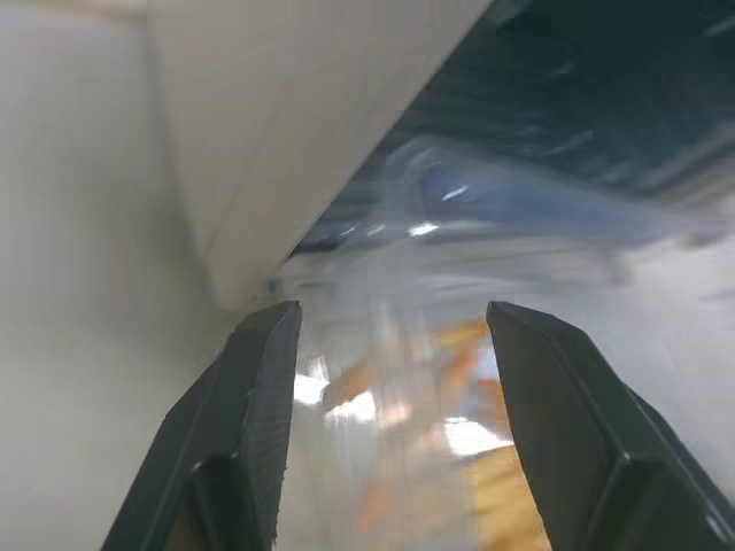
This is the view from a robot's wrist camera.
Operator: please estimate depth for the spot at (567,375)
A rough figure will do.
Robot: 7 cm
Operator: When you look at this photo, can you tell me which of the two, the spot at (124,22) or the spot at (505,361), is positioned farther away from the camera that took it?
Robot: the spot at (124,22)
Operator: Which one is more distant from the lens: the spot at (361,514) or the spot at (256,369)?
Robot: the spot at (361,514)
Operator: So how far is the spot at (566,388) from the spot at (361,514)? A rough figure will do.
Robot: 12 cm
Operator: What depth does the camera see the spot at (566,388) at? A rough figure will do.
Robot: 7 cm
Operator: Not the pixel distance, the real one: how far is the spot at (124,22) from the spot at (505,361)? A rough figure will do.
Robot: 23 cm
